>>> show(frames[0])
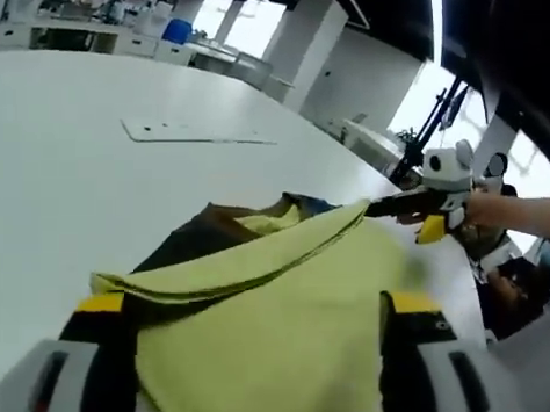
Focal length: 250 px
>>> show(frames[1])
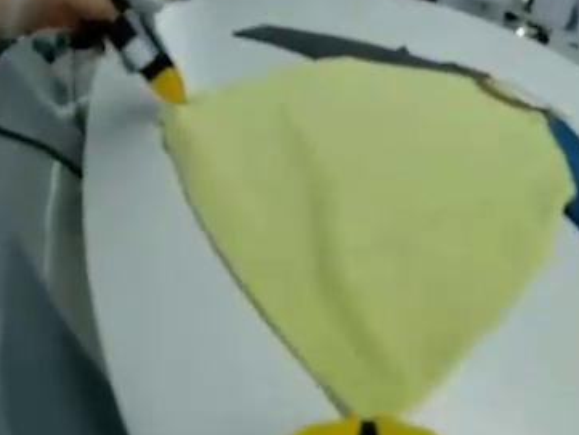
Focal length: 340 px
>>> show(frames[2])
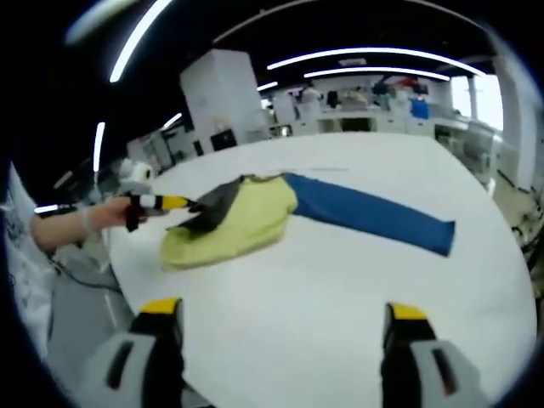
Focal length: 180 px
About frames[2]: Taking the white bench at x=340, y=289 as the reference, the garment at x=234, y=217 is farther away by 188 millimetres.
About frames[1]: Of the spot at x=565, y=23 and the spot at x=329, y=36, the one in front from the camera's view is the spot at x=329, y=36.
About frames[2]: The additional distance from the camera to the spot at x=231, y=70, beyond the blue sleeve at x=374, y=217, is 1967 millimetres.
